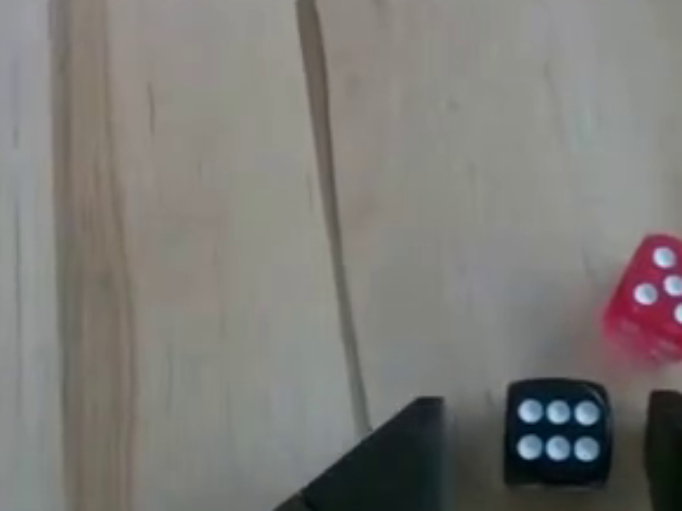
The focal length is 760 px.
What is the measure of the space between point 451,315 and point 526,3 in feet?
0.187

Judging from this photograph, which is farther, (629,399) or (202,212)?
(202,212)

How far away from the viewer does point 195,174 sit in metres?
0.132

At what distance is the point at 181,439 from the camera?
11.7 centimetres

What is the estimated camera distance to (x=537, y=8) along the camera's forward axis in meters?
0.130

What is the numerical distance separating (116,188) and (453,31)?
0.202 feet

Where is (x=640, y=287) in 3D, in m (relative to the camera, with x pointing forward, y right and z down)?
(0.097, 0.040, 0.004)

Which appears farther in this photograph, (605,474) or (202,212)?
(202,212)

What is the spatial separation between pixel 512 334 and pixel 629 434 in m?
0.023

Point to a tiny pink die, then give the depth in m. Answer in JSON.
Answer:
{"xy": [669, 298], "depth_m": 0.096}

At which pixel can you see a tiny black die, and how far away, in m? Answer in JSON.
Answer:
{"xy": [556, 430], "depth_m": 0.094}

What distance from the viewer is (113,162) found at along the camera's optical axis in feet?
0.445

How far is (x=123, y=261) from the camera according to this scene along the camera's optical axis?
129 mm

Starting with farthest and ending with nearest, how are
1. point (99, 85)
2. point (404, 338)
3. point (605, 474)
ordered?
point (99, 85) > point (404, 338) > point (605, 474)

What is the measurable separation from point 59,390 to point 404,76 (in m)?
0.073

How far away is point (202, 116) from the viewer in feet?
0.444

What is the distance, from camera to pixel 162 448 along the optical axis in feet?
0.385

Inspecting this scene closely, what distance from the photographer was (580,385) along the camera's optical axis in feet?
0.314

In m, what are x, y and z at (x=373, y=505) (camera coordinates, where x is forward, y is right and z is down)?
(0.072, 0.003, 0.024)
